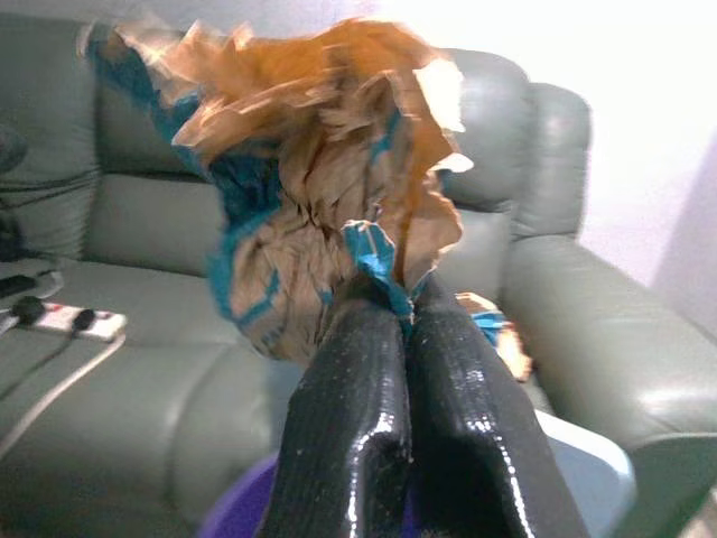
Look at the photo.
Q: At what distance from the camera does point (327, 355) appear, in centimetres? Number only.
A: 6.4
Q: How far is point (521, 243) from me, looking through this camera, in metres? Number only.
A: 0.992
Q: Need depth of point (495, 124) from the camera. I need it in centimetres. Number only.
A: 95.6
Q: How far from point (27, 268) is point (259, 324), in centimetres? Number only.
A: 108.2
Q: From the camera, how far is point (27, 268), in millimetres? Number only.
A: 979
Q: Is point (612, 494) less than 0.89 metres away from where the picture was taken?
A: yep
